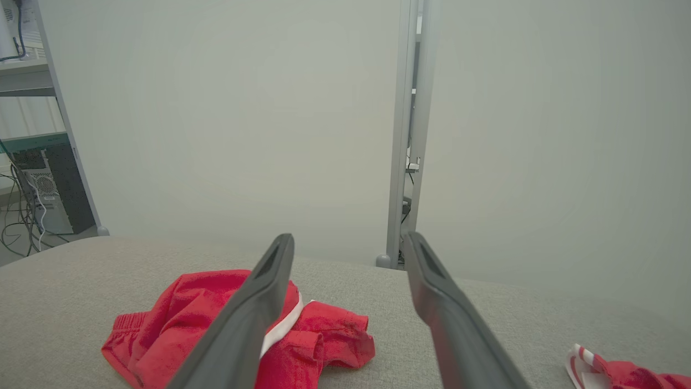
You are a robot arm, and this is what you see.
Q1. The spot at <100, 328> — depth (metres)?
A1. 0.274 m

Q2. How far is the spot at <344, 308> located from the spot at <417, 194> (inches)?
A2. 16.1 in

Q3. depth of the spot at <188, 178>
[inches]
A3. 30.5 in

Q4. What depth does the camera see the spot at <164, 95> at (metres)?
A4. 0.718 m

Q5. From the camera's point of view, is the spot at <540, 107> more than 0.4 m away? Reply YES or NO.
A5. YES

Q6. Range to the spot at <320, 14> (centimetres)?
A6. 59.7 cm

